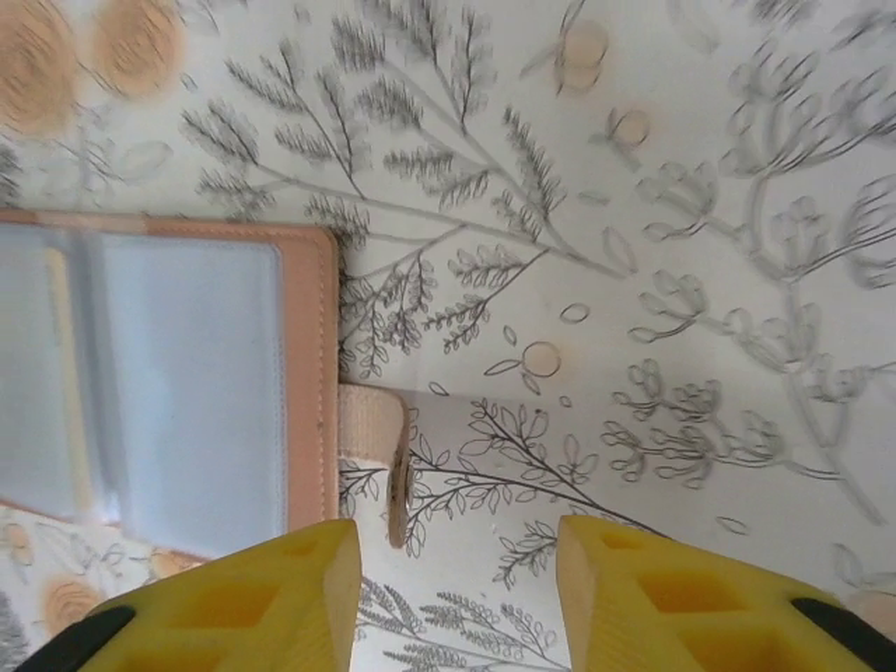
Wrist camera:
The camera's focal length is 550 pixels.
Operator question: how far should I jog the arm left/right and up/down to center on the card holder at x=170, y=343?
85 mm to the left and 0 mm up, then it's aligned.
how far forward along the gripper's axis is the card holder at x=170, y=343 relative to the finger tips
That'd be 78 mm.
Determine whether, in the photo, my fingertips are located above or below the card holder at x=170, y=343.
In the photo, the fingertips are below the card holder at x=170, y=343.
